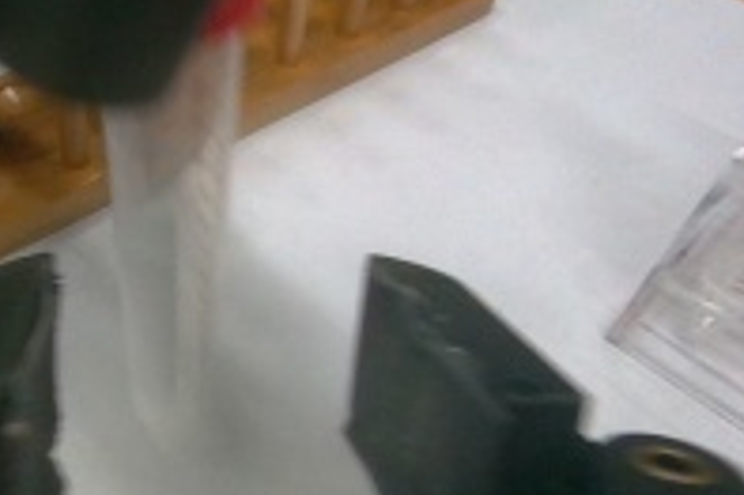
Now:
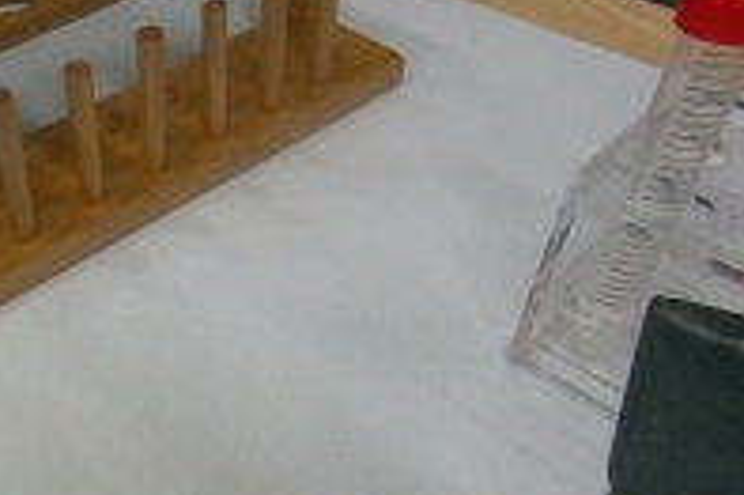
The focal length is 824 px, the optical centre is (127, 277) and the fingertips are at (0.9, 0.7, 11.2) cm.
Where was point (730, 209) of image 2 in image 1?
out of view
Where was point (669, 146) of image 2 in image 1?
out of view
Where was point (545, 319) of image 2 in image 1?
[658, 298]
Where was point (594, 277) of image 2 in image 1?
[729, 260]
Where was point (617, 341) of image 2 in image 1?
[739, 330]
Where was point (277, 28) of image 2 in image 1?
out of view
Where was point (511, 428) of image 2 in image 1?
[606, 414]
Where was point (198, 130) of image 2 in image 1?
[270, 52]
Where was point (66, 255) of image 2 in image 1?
[117, 186]
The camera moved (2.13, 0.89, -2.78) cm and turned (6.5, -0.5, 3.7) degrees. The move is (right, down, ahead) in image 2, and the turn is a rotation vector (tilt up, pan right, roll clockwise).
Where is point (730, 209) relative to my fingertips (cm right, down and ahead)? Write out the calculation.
In image 1: out of view, so can't triangulate
Depth by eye ≈ 20.6 cm
Right of the camera ≈ 15.3 cm
Down from the camera ≈ -1.7 cm
From the fingertips = (right, down, depth) - fingertips = (15.3, -1.7, 20.6) - (0.9, 0.7, 11.2) = (14.4, -2.4, 9.4) cm
Between the fingers? no
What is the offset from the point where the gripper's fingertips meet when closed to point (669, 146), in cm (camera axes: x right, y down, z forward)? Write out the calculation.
In image 1: out of view, so can't triangulate
Depth by eye ≈ 19.8 cm
Right of the camera ≈ 13.2 cm
Down from the camera ≈ -3.2 cm
From the fingertips = (right, down, depth) - fingertips = (13.2, -3.2, 19.8) - (0.9, 0.7, 11.2) = (12.3, -3.9, 8.6) cm
Between the fingers? no
